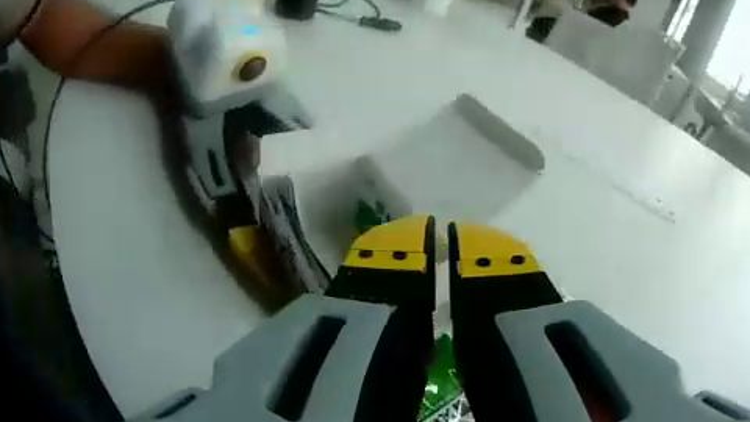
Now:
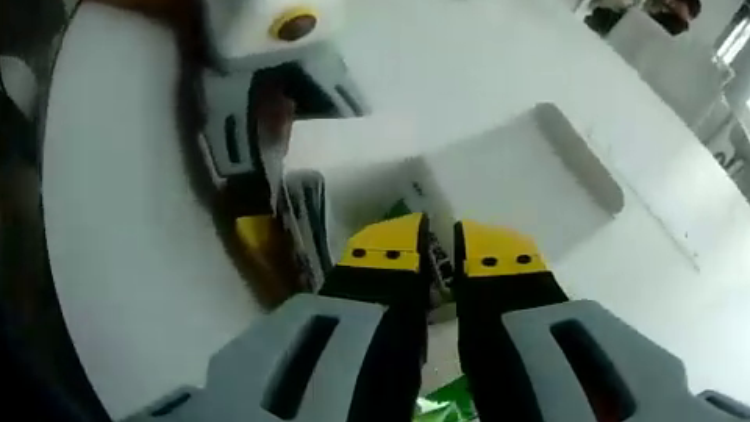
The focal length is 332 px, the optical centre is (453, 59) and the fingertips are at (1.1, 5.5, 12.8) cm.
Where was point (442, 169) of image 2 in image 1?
[389, 165]
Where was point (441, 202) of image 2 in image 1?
[393, 193]
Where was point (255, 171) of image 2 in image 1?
[237, 191]
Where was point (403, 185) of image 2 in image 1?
[357, 180]
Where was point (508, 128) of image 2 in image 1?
[435, 124]
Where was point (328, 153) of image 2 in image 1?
[293, 160]
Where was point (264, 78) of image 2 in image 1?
[234, 119]
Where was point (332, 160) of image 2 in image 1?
[296, 165]
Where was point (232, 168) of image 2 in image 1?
[218, 190]
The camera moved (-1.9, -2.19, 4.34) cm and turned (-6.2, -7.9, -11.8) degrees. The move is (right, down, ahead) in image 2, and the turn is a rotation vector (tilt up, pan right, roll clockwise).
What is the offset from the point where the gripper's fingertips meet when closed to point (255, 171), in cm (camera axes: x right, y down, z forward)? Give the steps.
In image 1: (237, 191)
Lens distortion: large, but it has little effect on this depth
Corrected for the turn = (237, 191) rotated by (6.2, 7.9, 11.8) degrees = (286, 106)
Shift in y = 106 - 171 = -65 px
Pixels from centre = 106 - 59 = 47 px
Depth = (focal length * move down - pixels from centre * move ahead) / shift = (332 * (-2.19) - 47 * 4.34) / (-65) = (-727.08 - 203.98) / (-65) = -931.06 / (-65) = 14.3 cm
Right of the camera ≈ -10.3 cm
Down from the camera ≈ 5.8 cm
From the fingertips = (right, down, depth) - fingertips = (-10.3, 5.8, 14.3) - (1.1, 5.5, 12.8) = (-11.4, 0.3, 1.5) cm
Between the fingers? no
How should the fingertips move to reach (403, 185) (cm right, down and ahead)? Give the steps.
In image 1: (357, 180)
Lens distortion: small
Corrected for the turn = (357, 180) rotated by (6.2, 7.9, 11.8) degrees = (389, 122)
Shift in y = 122 - 185 = -63 px
Pixels from centre = 122 - 59 = 63 px
Depth = (focal length * move down - pixels from centre * move ahead) / shift = (332 * (-2.19) - 63 * 4.34) / (-63) = (-727.08 - 273.42) / (-63) = -1000.5 / (-63) = 15.9 cm
Right of the camera ≈ -2.5 cm
Down from the camera ≈ 6.4 cm
From the fingertips = (right, down, depth) - fingertips = (-2.5, 6.4, 15.9) - (1.1, 5.5, 12.8) = (-3.6, 0.9, 3.1) cm
Between the fingers? no
